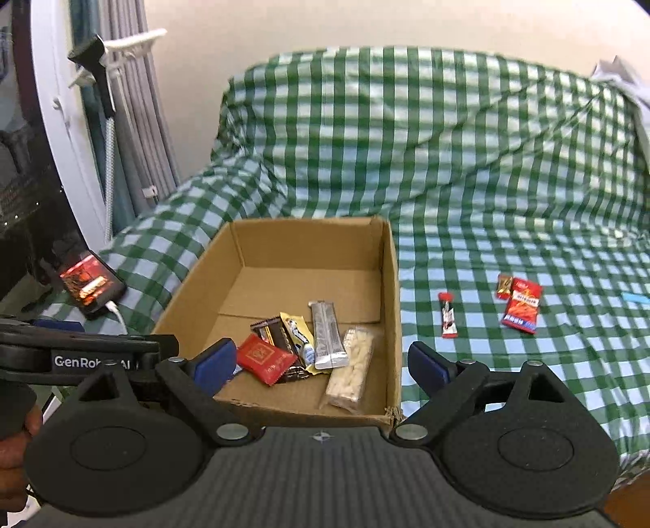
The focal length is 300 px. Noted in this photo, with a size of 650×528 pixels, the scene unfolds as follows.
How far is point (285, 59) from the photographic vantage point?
0.654 metres

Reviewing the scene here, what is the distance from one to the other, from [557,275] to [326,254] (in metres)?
0.486

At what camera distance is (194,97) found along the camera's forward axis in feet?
2.849

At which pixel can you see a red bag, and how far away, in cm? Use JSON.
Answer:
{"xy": [522, 306], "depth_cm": 44.5}

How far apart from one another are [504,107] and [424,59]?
0.743 ft

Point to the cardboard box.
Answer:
(388,284)

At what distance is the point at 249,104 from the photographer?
701 mm

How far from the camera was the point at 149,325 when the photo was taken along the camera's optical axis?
0.355 metres

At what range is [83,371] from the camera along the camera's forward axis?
4.06 inches

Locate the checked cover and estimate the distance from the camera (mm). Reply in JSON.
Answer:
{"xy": [467, 183], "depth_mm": 657}

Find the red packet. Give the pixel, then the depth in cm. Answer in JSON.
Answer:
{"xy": [266, 358], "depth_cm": 36.4}

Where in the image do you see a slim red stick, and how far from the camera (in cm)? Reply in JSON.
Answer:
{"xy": [448, 320], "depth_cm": 45.5}

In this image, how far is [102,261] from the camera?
0.374 m

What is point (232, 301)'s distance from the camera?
498 millimetres

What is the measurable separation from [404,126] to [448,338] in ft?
1.641

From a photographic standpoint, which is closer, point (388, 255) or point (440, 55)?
point (388, 255)

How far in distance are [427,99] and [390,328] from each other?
573 mm

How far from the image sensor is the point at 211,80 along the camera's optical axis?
0.823 m

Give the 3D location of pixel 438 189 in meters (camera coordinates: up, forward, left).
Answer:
(0.199, 0.674, -0.277)

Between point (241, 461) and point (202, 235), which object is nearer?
point (241, 461)

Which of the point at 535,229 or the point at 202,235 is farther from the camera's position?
the point at 535,229

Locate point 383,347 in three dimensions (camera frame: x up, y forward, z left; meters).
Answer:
(-0.103, 0.399, -0.082)
